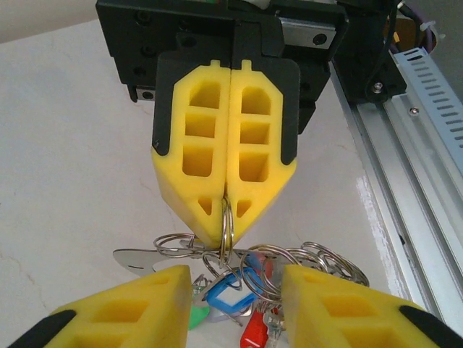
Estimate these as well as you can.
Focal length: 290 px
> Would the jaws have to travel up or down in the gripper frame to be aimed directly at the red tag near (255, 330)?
down
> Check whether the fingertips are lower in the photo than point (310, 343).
no
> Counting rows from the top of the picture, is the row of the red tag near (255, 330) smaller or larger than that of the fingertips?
larger
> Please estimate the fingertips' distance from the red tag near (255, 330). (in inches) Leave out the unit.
7.1
